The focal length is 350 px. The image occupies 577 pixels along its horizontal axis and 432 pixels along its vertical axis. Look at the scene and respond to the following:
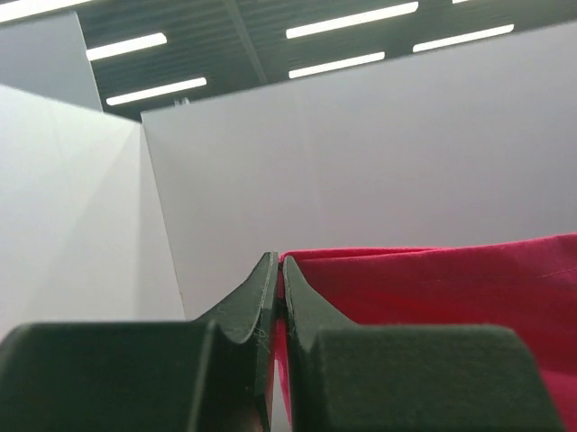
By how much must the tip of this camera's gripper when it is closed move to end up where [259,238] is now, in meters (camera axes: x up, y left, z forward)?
(-0.028, 0.053, 0.717)

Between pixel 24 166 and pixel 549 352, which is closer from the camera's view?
pixel 549 352

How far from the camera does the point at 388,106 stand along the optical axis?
0.81 meters

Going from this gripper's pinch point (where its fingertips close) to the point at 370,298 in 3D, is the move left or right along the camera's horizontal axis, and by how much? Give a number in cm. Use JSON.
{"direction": "right", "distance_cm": 3.9}

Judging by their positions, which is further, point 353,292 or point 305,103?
point 305,103

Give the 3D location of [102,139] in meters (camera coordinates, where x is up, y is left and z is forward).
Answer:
(0.168, 0.374, 0.734)

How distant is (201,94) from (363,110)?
8.017ft

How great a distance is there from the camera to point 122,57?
2.79 metres

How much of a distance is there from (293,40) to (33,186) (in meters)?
2.68

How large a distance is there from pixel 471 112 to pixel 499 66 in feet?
0.38

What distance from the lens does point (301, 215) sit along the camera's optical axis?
2.802 ft

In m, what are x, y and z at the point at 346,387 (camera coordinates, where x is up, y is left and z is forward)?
(-0.014, -0.006, 0.030)

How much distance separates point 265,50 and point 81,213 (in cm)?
259.9

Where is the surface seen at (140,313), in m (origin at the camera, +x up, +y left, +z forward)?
(-0.202, 0.302, 0.752)

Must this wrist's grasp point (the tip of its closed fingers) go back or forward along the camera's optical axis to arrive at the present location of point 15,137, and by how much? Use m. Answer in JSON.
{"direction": "forward", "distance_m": 0.398}

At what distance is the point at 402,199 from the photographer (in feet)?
2.75

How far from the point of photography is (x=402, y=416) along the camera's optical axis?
0.03 m

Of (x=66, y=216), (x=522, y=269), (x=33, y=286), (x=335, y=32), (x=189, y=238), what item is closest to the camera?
(x=522, y=269)

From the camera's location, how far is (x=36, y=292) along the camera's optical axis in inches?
21.02

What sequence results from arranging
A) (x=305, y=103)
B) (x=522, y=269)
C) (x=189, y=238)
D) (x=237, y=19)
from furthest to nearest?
(x=237, y=19) → (x=189, y=238) → (x=305, y=103) → (x=522, y=269)

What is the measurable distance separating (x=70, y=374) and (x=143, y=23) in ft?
9.85

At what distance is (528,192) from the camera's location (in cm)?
82.0

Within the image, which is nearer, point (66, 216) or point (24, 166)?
point (24, 166)

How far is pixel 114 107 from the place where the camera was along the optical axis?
2979 mm

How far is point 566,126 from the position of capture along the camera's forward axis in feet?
2.62

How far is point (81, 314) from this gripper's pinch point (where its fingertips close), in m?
0.59
